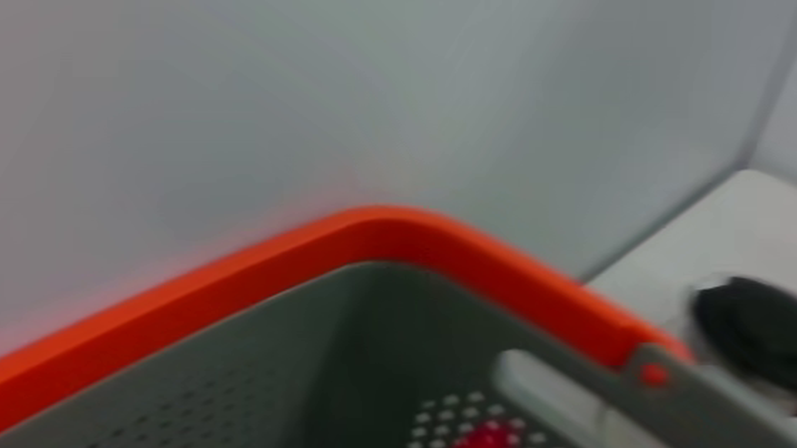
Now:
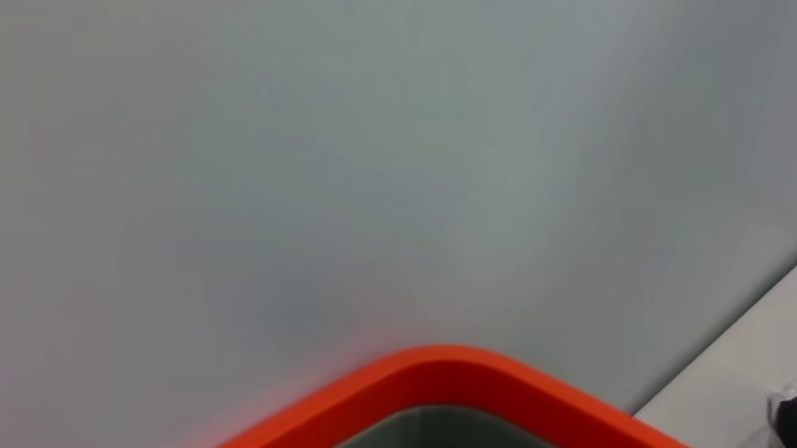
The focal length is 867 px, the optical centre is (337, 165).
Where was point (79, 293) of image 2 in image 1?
[53, 110]
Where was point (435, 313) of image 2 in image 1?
[389, 178]
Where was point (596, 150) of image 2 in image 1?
[555, 36]
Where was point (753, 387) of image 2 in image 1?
[674, 282]
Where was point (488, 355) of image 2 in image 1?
[436, 218]
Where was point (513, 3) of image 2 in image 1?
out of view
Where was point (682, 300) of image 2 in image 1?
[617, 196]
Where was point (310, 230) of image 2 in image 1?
[278, 79]
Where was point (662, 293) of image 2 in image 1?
[600, 186]
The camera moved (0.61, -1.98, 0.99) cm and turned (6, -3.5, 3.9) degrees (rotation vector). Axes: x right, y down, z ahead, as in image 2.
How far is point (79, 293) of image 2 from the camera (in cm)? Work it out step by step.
In image 1: (53, 110)
Lens distortion: small
Without the rotation = (53, 110) rotated by (-6, 3.5, -3.9) degrees = (111, 218)
Disparity in y = 218 - 293 = -75 px
Pixels from centre = 218 - 165 = 53 px
Depth = (focal length * move down - pixels from centre * move ahead) / disparity = (867 * (-1.98) - 53 * 0.99) / (-75) = (-1716.66 - 52.47) / (-75) = -1769.13 / (-75) = 23.6 cm
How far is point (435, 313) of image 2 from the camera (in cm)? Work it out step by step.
In image 1: (389, 178)
Lens distortion: small
Without the rotation = (389, 178) rotated by (-6, 3.5, -3.9) degrees = (447, 264)
Disparity in y = 264 - 313 = -49 px
Pixels from centre = 264 - 165 = 99 px
Depth = (focal length * move down - pixels from centre * move ahead) / disparity = (867 * (-1.98) - 99 * 0.99) / (-49) = (-1716.66 - 98.01) / (-49) = -1814.67 / (-49) = 37.0 cm
